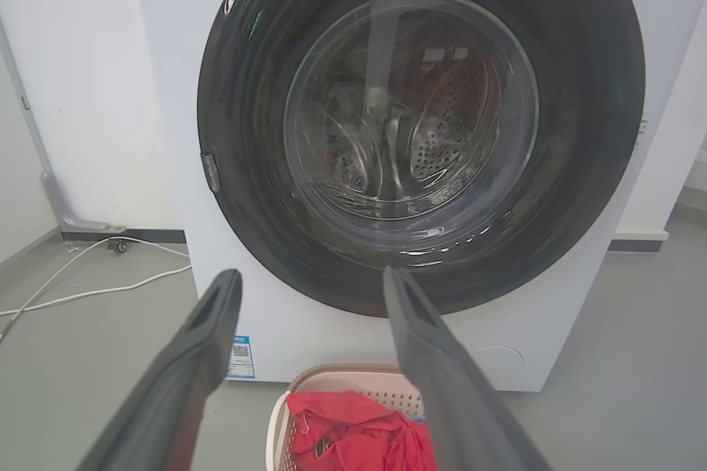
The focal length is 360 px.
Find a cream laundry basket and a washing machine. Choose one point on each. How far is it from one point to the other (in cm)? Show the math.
Cream laundry basket: pixel (379, 382), depth ≈ 56.1 cm
Washing machine: pixel (401, 132), depth ≈ 48.0 cm
Gap in the image plane ≈ 36.4 cm
Depth gap = 56.1 - 48.0 = 8.1 cm
Straight-line distance = √(gap in the image plane² + depth gap²) = √(36.4² + 8.1²) = 37.3 cm
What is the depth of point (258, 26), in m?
0.364
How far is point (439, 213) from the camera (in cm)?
52.4
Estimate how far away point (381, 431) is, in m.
0.510
